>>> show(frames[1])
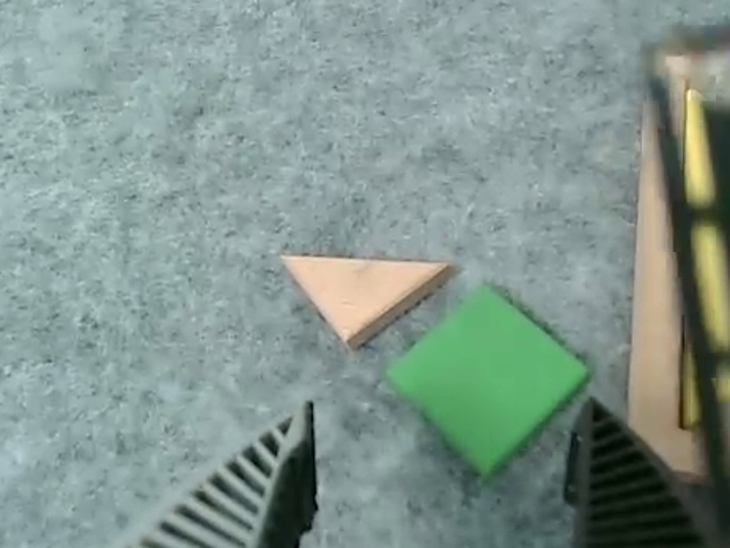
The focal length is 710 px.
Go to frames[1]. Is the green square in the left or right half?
right
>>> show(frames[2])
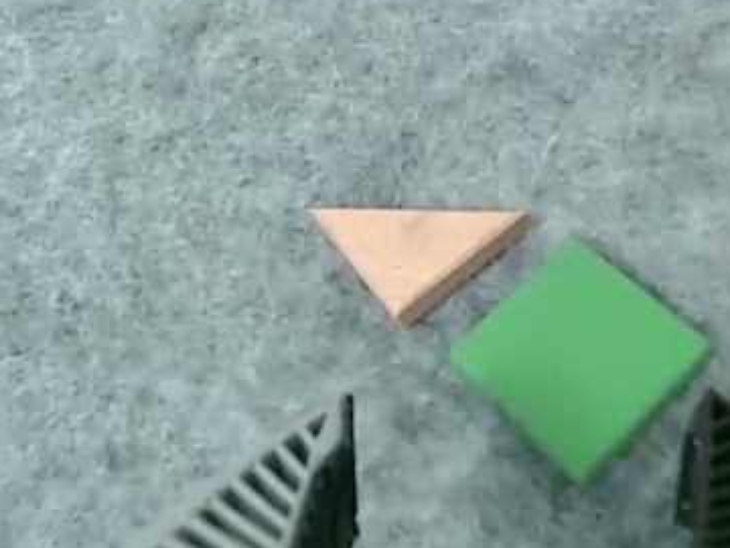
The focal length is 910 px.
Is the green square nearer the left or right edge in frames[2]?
right
